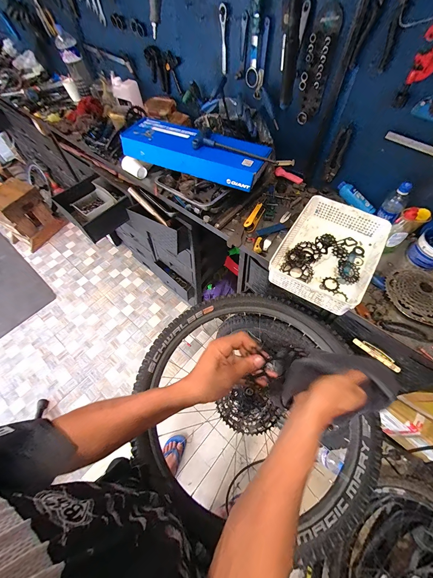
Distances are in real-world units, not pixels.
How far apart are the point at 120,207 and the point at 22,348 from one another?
1.14m

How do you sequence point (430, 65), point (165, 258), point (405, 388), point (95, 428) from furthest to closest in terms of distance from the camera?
point (165, 258)
point (405, 388)
point (430, 65)
point (95, 428)

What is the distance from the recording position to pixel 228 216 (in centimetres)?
88.2

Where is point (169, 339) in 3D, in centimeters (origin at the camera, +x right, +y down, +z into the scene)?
(-15.8, 16.7, 80.7)

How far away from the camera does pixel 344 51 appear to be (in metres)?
0.64

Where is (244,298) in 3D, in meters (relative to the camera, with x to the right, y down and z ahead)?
(0.101, 0.033, 0.865)

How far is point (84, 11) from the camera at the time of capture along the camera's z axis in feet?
3.54

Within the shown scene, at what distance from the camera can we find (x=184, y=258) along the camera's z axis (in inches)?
52.11

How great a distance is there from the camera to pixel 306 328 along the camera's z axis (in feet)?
2.71

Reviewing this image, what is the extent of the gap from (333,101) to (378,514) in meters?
1.61

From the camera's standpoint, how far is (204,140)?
0.80 metres

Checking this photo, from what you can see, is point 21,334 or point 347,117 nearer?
point 347,117

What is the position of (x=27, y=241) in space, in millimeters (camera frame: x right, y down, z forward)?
(-1446, -362, 1848)

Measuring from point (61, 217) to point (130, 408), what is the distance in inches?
84.23

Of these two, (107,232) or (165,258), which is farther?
(165,258)

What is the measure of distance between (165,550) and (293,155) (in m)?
1.09

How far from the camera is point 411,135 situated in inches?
25.48

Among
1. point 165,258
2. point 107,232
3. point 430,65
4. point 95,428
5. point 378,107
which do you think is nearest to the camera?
point 95,428

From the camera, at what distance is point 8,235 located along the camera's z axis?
6.426ft

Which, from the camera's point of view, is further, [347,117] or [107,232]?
[107,232]

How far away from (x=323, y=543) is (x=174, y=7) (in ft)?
5.12

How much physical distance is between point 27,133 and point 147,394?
7.658 ft

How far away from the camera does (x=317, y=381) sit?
0.38m
